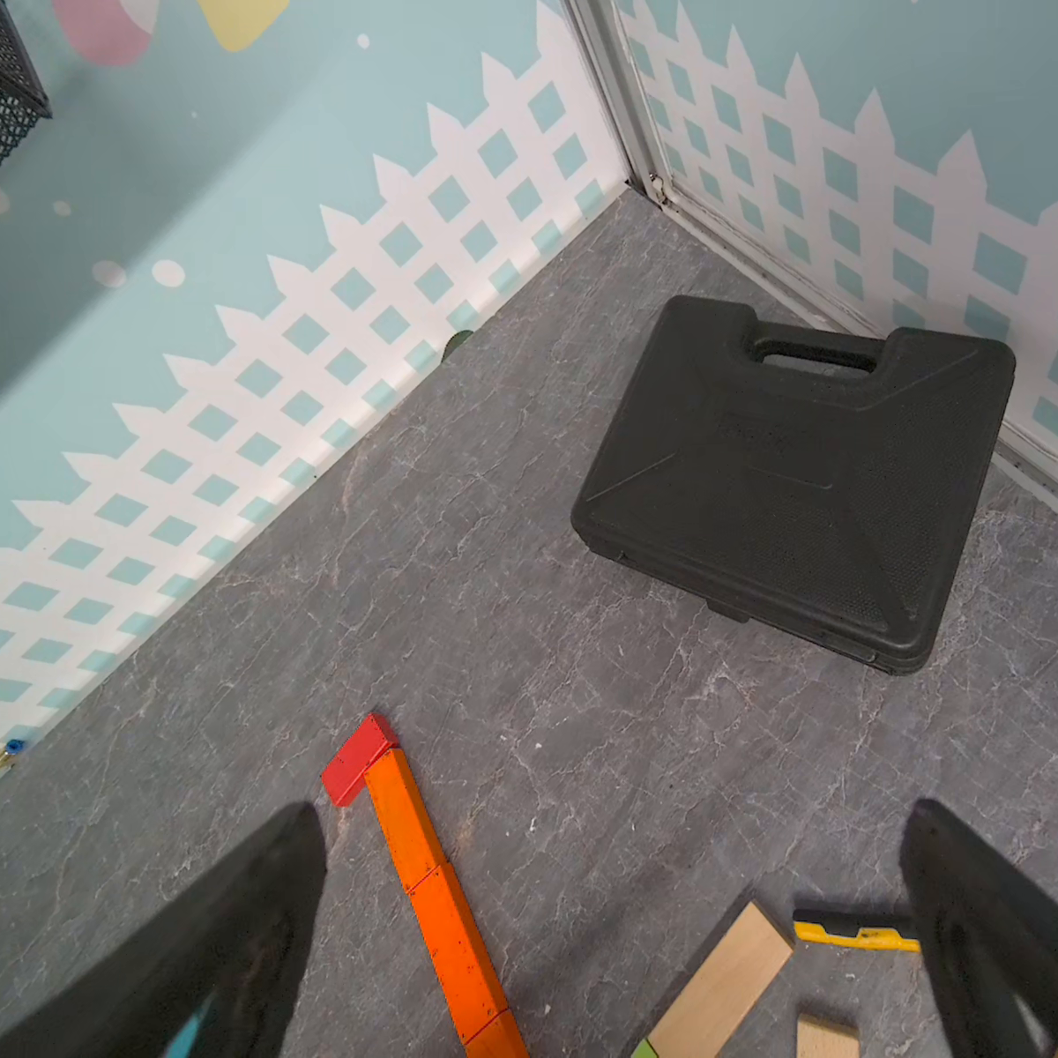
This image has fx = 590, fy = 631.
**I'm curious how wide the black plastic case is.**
233 millimeters

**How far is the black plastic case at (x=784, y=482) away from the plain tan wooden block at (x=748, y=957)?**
250 millimeters

